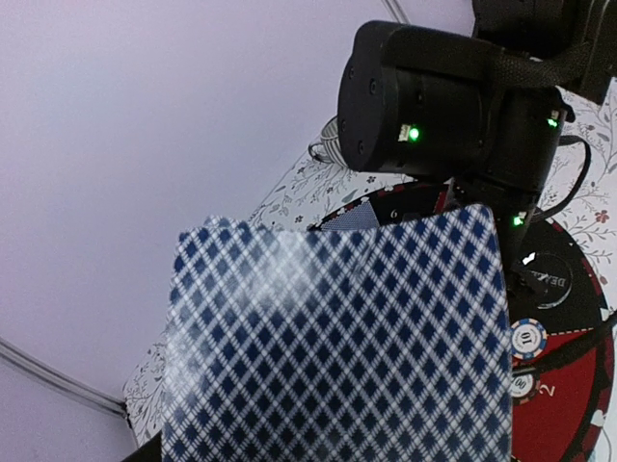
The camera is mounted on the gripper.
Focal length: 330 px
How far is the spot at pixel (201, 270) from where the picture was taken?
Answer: It's about 0.062 m away.
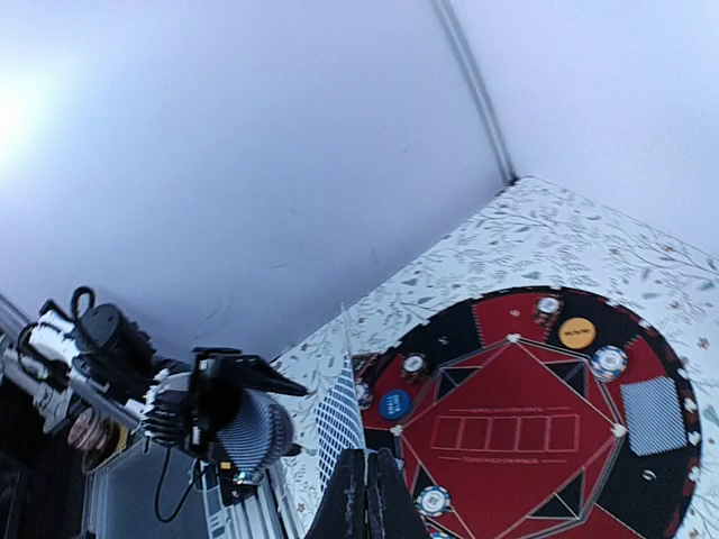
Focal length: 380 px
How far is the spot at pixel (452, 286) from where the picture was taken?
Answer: It's about 0.640 m away.
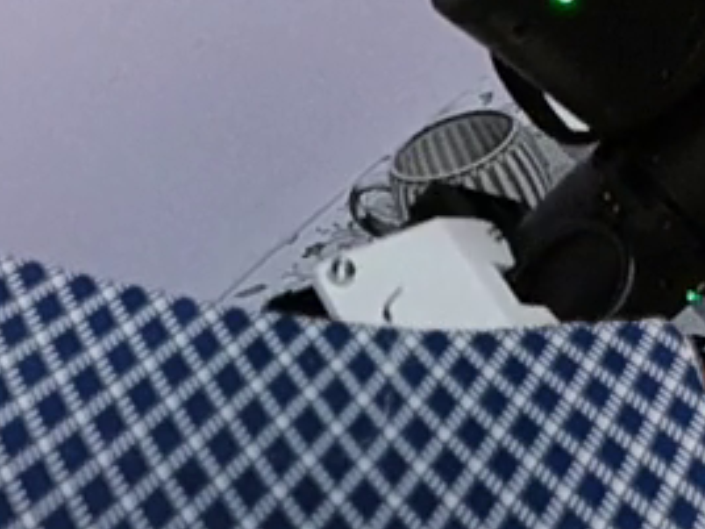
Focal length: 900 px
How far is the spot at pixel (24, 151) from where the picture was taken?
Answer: It's about 0.569 m away.
